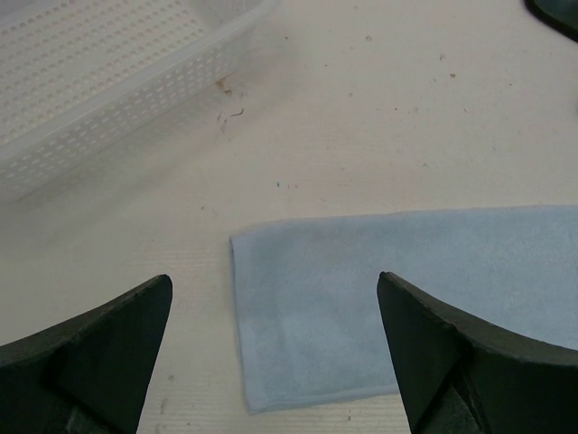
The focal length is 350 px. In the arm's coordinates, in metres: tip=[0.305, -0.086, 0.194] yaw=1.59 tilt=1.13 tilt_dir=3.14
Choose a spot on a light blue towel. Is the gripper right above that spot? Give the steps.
Light blue towel: pixel (500, 264)
Spot straight below the gripper: (271, 302)
Offset right in the image ≈ 0.228 m
Offset up in the image ≈ 0.038 m
Image right, in the arm's axes = (cos(yaw), sin(yaw)) = (cos(1.59), sin(1.59)) = (-0.019, 1.000)
Image up, in the arm's axes = (-sin(yaw), cos(yaw)) = (-1.000, -0.019)
Move = offset right × image right + offset up × image up = 0.228 × (-0.019, 1.000) + 0.038 × (-1.000, -0.019) = (-0.042, 0.227) m
Target = tip + move = (0.305, -0.086) + (-0.042, 0.227) = (0.263, 0.141) m
Distance to move = √((-0.042)² + 0.227²) = 0.231 m
Lined up (within 0.02 m)? 0.231 ≥ 0.02, so no
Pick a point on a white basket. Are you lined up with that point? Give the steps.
White basket: pixel (91, 68)
Spot straight below the gripper: (271, 302)
Offset right in the image ≈ -0.196 m
Offset up in the image ≈ 0.238 m
Image right, in the arm's axes = (cos(yaw), sin(yaw)) = (cos(1.59), sin(1.59)) = (-0.019, 1.000)
Image up, in the arm's axes = (-sin(yaw), cos(yaw)) = (-1.000, -0.019)
Move = offset right × image right + offset up × image up = -0.196 × (-0.019, 1.000) + 0.238 × (-1.000, -0.019) = (-0.234, -0.201) m
Target = tip + move = (0.305, -0.086) + (-0.234, -0.201) = (0.071, -0.287) m
Distance to move = √((-0.234)² + (-0.201)²) = 0.308 m
Lined up (within 0.02 m)? 0.308 ≥ 0.02, so no
